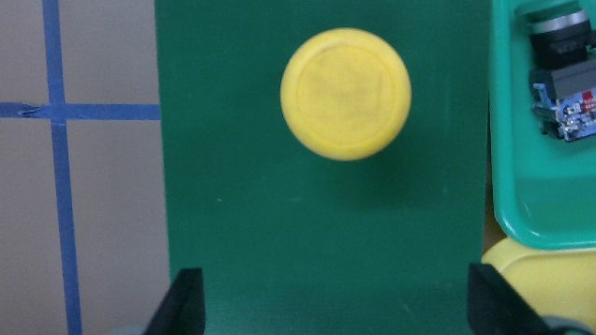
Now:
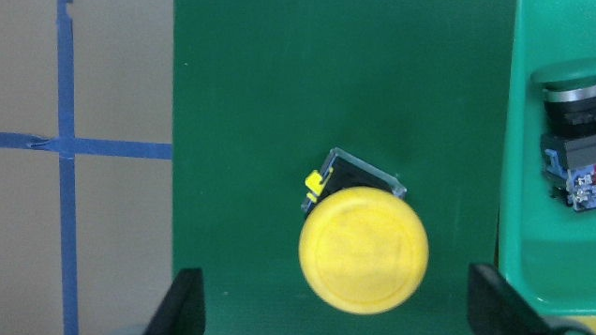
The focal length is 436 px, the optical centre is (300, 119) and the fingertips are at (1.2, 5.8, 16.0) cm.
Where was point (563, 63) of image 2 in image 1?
out of view
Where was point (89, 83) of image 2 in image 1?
[76, 48]
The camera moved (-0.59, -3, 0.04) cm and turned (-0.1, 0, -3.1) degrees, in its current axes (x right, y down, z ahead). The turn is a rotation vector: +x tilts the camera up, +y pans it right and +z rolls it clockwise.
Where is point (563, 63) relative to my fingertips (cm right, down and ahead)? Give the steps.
Match in image 1: out of view, so can't triangulate
Depth by eye ≈ 24.5 cm
Right of the camera = (x − centre x) × depth ÷ focal length = (563 − 300) × 24.5 ÷ 436 = 14.8 cm
Down from the camera = (y − centre y) × depth ÷ focal length = (63 − 119) × 24.5 ÷ 436 = -3.1 cm
Offset = (right, down, depth) − fingertips = (14.8, -3.1, 24.5) − (1.2, 5.8, 16.0) = (13.6, -8.9, 8.5) cm
If I closed now, would that point be between the fingertips? no
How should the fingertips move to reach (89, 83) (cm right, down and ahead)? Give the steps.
Match in image 1: (76, 48)
Lens distortion: small
Without the rotation = (76, 48) rotated by (0.1, 0, 3.1) degrees = (80, 35)
Parallax in y = 35 − 83 = -48 px
Pixels from centre = 35 − 119 = -84 px
Depth = (focal length × move down − pixels from centre × move ahead) ÷ parallax = (436 × (-3) − (-84) × 0.04) ÷ (-48) = (-1308 − (-3.36)) ÷ (-48) = -1304.64 ÷ (-48) = 27.2 cm
Right of the camera = (x − centre x) × depth ÷ focal length = (89 − 300) × 27.2 ÷ 436 = -13.2 cm
Down from the camera = (y − centre y) × depth ÷ focal length = (83 − 119) × 27.2 ÷ 436 = -2.2 cm
Offset = (right, down, depth) − fingertips = (-13.2, -2.2, 27.2) − (1.2, 5.8, 16.0) = (-14.4, -8.0, 11.2) cm
If I closed now, would that point be between the fingertips? no
